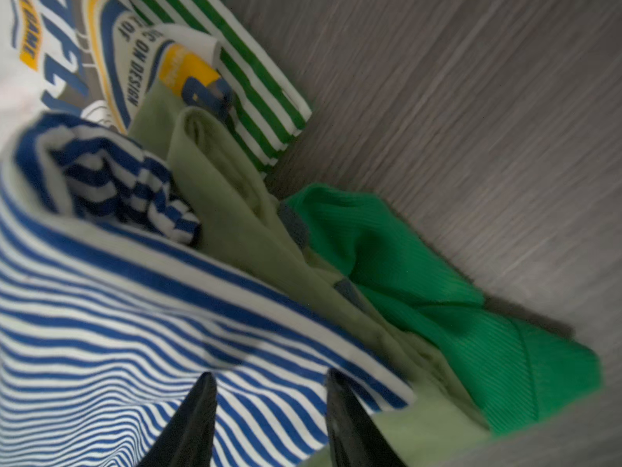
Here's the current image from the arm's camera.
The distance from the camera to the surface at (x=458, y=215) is 12 centimeters.
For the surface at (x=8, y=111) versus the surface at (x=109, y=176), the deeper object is the surface at (x=8, y=111).
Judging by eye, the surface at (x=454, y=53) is 10 centimeters from the camera.
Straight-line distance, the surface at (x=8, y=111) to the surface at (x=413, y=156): 23 centimeters.
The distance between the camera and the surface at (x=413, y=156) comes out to 12 centimeters.
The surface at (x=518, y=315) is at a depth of 12 centimeters.
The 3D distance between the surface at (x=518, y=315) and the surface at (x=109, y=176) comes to 17 centimeters.
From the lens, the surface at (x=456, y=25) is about 10 centimeters away.
